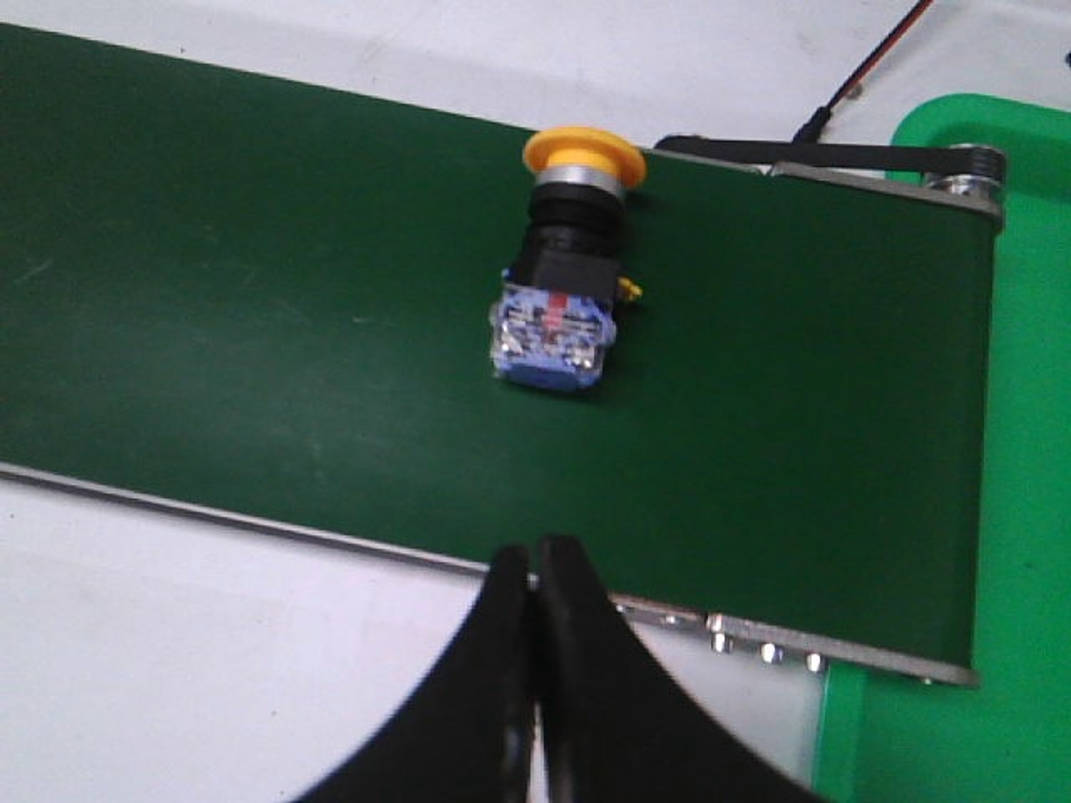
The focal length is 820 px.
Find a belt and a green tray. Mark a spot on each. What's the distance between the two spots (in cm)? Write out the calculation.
Belt: pixel (250, 285), depth ~ 26.6 cm
Green tray: pixel (1023, 417), depth ~ 33.0 cm
Offset in the image plane ~ 28.9 cm
Depth offset = 33.0 - 26.6 = 6.4 cm
Total distance = sqrt(offset in the image plane**2 + depth offset**2) = sqrt(28.9**2 + 6.4**2) = 29.6 cm
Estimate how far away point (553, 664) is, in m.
0.088
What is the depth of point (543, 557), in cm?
10.8
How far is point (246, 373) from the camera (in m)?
0.258
